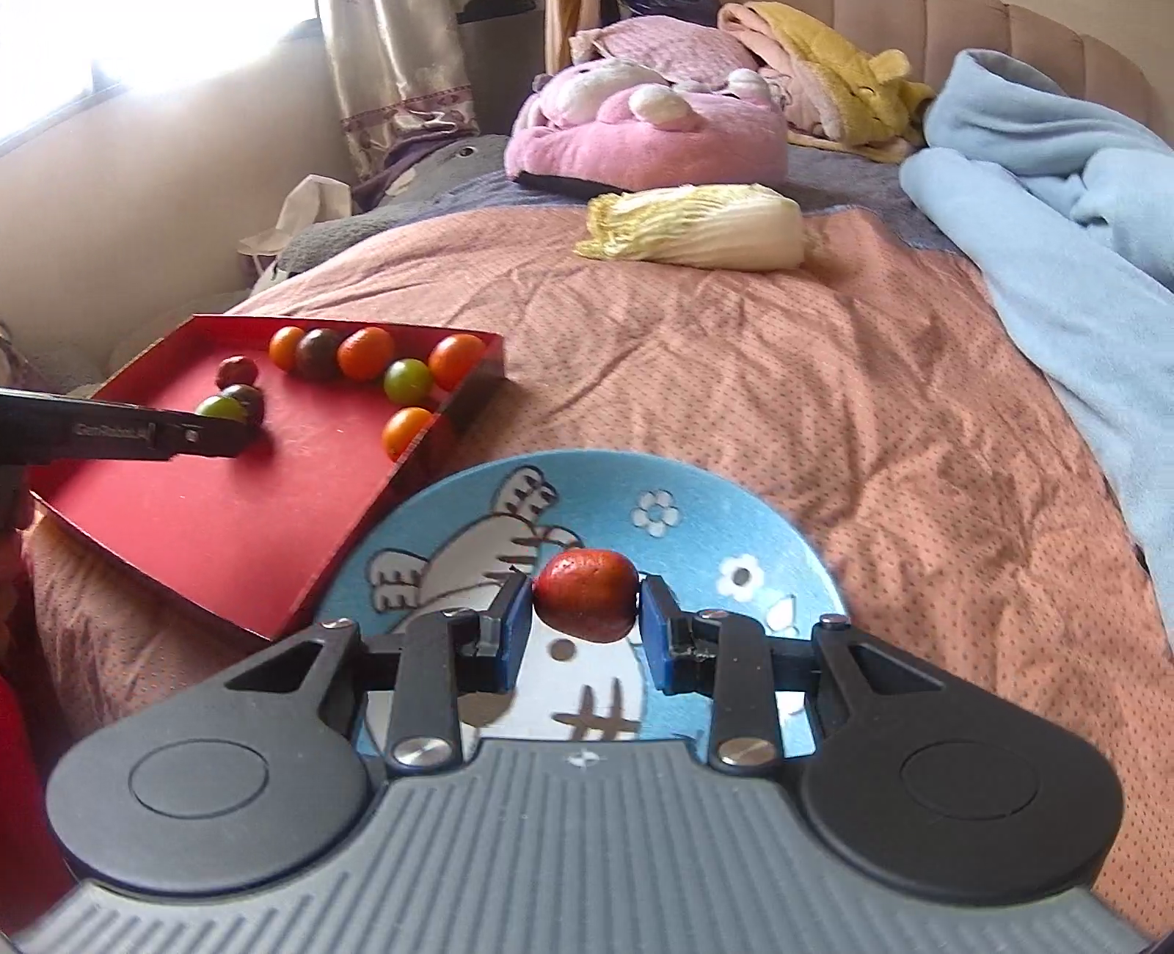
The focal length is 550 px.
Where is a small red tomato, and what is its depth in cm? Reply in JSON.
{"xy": [585, 594], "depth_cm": 12.7}
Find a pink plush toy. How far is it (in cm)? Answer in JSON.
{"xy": [605, 120], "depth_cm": 56.2}
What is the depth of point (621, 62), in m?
0.593
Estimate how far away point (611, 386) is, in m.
0.344
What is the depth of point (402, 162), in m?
1.258
